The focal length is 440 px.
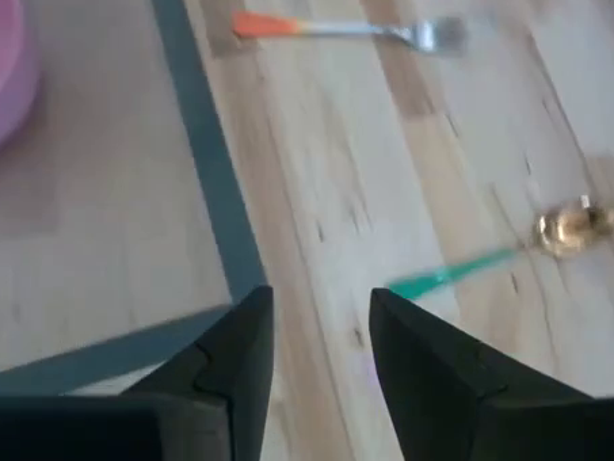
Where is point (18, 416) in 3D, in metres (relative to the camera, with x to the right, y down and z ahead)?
(-0.023, 0.015, 0.033)

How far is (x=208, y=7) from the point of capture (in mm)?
347

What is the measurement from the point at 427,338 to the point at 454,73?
32.0cm

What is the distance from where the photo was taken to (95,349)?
0.908 feet

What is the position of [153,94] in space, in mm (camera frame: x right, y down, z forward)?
(-116, -103, 325)

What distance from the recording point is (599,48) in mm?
364

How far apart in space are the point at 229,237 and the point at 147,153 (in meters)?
0.09

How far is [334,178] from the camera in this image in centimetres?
31.9

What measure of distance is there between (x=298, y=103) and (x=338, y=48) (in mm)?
58

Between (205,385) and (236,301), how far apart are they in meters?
0.24

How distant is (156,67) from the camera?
330mm

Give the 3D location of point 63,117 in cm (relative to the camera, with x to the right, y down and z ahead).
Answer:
(-18.2, -8.4, 31.4)

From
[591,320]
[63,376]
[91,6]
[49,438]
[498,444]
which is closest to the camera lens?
[49,438]

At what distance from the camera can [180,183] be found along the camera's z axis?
30.9 cm

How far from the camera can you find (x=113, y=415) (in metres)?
0.03

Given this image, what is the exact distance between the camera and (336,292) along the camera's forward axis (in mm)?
299

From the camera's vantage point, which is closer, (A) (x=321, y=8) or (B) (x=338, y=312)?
(B) (x=338, y=312)

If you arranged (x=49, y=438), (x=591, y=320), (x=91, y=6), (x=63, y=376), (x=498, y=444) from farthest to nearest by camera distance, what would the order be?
(x=91, y=6) > (x=591, y=320) > (x=63, y=376) > (x=498, y=444) > (x=49, y=438)

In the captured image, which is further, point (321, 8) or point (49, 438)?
point (321, 8)

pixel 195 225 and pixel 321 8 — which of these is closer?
pixel 195 225

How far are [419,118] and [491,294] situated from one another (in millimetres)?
138

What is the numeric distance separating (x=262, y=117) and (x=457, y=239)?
16.7cm

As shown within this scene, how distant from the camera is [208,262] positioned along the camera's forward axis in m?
0.30
